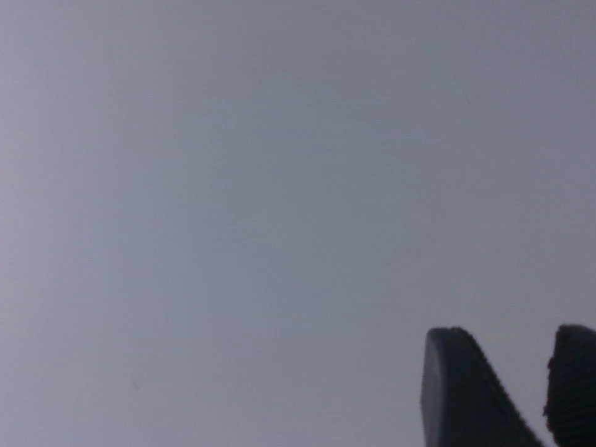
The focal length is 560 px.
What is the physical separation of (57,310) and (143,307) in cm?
8.5

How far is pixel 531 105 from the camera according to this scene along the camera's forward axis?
0.479 m

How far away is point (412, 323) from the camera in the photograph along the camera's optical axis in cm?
49.9

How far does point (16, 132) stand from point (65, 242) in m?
0.112

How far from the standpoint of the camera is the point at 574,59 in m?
0.474

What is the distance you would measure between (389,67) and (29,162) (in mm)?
340

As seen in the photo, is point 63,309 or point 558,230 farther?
point 63,309

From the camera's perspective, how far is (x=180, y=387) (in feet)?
1.725

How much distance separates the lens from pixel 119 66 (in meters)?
0.508

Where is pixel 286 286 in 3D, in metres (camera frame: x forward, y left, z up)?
(0.509, 0.010, -0.057)

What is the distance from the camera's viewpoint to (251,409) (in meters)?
0.519

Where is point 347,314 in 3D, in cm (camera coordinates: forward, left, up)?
(50.5, -4.5, -8.2)

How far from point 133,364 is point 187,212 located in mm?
155

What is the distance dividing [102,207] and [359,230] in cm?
23.8

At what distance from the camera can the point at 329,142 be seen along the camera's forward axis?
19.53 inches

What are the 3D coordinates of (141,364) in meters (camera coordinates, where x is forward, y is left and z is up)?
(0.528, 0.148, -0.134)

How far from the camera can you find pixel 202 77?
50.2 cm

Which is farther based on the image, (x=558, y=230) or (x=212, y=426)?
(x=212, y=426)

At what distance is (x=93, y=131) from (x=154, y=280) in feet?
0.488

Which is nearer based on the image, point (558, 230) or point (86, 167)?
point (558, 230)

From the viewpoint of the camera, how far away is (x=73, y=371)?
0.536 metres
